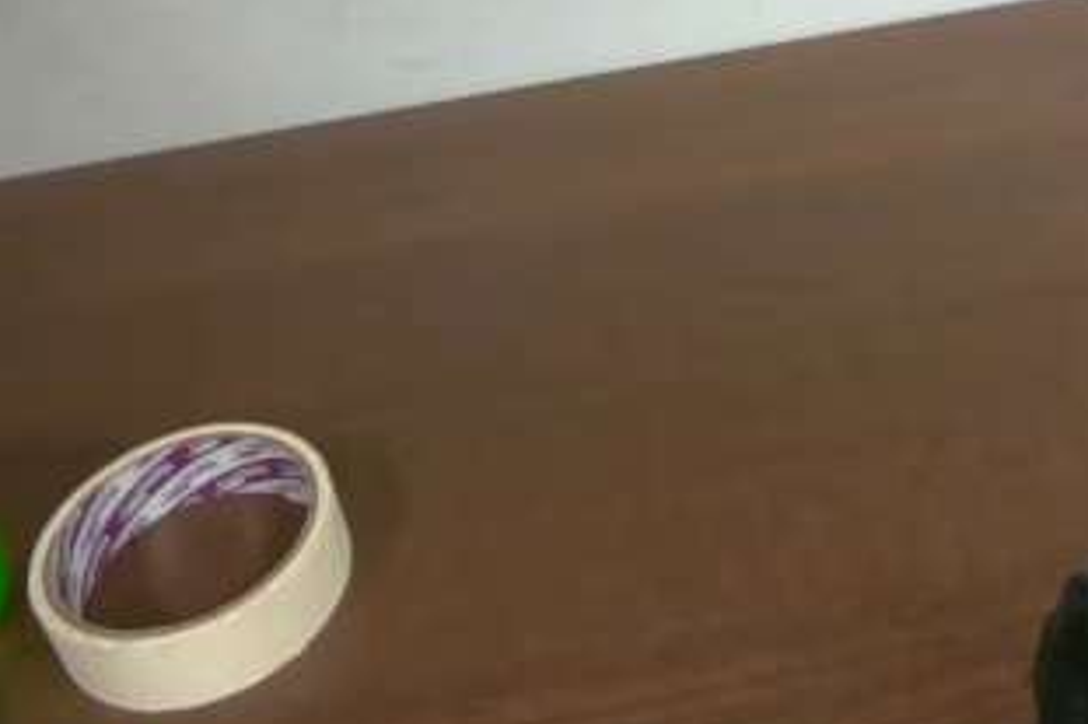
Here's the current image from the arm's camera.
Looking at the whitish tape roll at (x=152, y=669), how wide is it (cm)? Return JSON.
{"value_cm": 8.4}
